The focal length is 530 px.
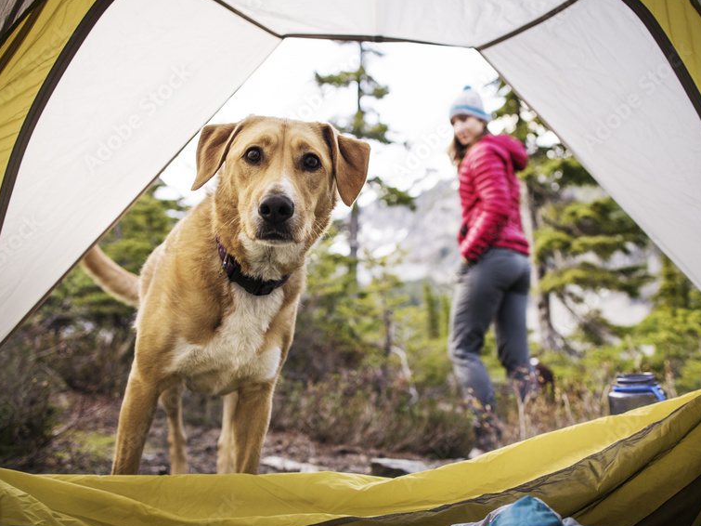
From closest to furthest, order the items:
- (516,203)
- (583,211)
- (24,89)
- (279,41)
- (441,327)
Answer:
1. (24,89)
2. (279,41)
3. (516,203)
4. (583,211)
5. (441,327)

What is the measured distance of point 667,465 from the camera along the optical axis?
1730 millimetres

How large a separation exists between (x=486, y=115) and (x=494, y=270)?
1087 millimetres

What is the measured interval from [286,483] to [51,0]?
1.95 meters

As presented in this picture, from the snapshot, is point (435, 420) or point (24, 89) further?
point (435, 420)

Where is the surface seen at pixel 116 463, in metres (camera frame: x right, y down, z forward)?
(-0.94, 0.81, 2.16)

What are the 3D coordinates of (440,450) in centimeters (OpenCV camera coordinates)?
(74, 153, 422)

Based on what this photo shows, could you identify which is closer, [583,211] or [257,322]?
[257,322]

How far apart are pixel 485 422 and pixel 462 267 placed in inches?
41.7

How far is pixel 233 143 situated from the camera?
230 centimetres

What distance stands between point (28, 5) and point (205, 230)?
97 cm

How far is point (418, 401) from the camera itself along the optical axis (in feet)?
16.0

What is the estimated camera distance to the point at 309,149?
89.4 inches

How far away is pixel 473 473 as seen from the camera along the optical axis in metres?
2.05

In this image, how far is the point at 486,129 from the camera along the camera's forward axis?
366 centimetres

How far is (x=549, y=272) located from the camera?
7.49m

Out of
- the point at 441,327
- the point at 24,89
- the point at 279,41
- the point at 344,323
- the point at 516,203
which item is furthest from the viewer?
the point at 441,327

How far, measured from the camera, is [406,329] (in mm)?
7297

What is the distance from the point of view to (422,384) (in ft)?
18.6

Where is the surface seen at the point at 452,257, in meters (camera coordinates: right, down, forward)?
(11.27, -0.55, 57.19)

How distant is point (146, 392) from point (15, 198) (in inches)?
35.4

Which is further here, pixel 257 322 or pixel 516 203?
pixel 516 203

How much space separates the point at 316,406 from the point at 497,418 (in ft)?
5.39
